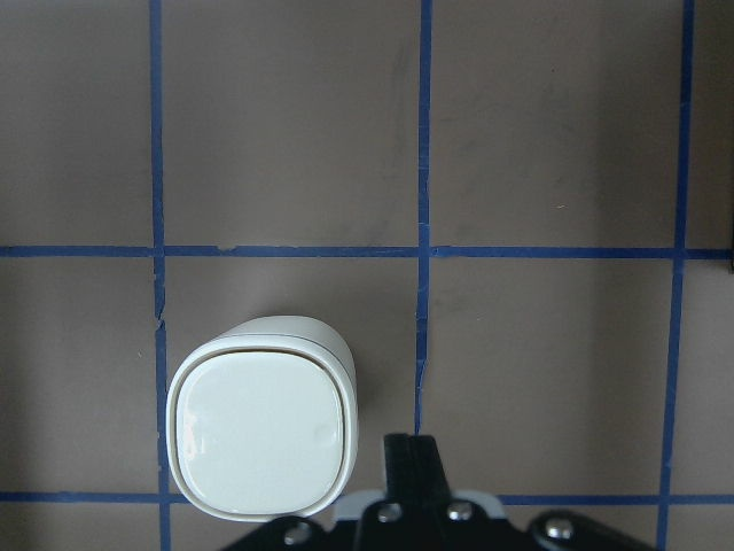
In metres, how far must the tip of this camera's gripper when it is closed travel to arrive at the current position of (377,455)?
0.368

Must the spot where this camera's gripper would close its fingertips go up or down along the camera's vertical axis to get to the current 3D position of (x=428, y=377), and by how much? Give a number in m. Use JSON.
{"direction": "down", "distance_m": 0.040}

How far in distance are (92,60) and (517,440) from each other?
20.66 inches

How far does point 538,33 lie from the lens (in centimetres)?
47.3

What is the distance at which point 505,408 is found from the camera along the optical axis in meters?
0.505

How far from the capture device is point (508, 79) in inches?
18.78

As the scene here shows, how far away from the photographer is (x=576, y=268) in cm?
49.4

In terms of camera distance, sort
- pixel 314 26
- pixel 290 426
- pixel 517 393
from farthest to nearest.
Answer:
pixel 517 393 → pixel 314 26 → pixel 290 426

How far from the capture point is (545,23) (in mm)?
472

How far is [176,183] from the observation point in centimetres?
48.2

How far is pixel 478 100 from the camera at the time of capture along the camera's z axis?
18.85 inches

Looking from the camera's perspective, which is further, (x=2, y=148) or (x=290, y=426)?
(x=2, y=148)

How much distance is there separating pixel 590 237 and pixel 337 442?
29.8cm

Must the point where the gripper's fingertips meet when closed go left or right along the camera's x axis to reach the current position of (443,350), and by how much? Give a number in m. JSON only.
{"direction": "right", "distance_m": 0.055}

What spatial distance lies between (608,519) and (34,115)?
0.658m

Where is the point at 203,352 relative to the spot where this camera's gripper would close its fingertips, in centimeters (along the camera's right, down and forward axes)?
(-12.6, -0.5, 20.0)

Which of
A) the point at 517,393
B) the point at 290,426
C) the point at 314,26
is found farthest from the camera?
the point at 517,393

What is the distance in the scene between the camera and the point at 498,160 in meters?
0.484

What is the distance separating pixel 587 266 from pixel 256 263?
0.308 meters

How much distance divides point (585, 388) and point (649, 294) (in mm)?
107

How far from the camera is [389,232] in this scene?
49.0 centimetres

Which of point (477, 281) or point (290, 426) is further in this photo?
point (477, 281)

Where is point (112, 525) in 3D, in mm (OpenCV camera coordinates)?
(-255, 247, 515)

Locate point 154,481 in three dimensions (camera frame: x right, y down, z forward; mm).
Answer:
(-212, 203, 511)

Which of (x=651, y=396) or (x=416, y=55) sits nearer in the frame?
(x=416, y=55)

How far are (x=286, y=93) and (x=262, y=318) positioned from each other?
20.3 cm

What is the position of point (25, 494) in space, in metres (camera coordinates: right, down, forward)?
(-0.339, 0.216, 0.512)
